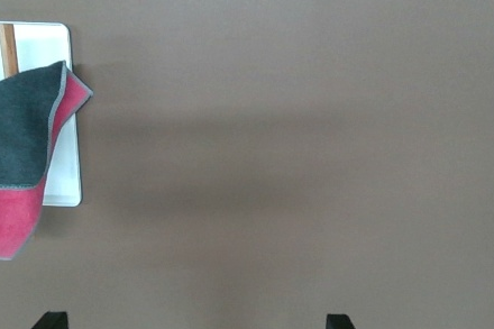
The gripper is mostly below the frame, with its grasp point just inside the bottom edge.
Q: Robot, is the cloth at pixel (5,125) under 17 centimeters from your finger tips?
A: no
